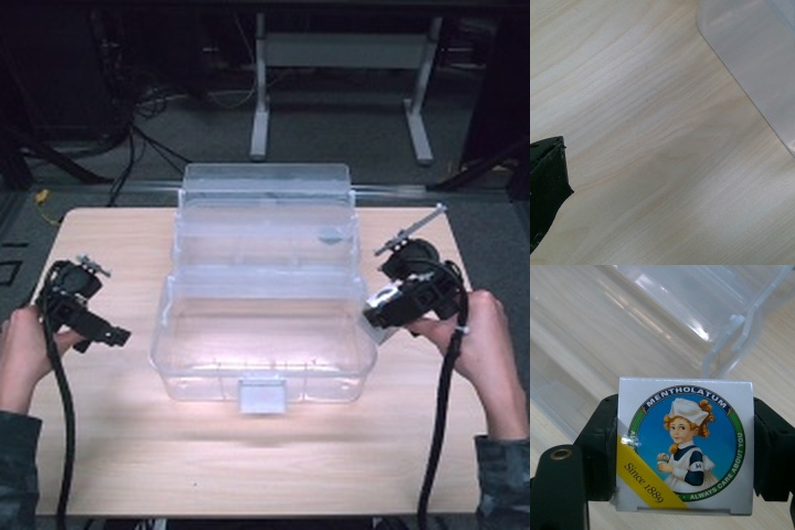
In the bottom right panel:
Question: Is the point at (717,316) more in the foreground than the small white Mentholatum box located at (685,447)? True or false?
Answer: false

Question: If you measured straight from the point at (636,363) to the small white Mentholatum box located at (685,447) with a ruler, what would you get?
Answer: Just about 232 mm.

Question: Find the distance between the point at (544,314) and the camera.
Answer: 301 mm.

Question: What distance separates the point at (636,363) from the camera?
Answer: 296 mm.

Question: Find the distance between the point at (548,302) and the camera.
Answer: It's about 305 mm away.

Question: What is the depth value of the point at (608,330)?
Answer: Somewhere near 302 mm.

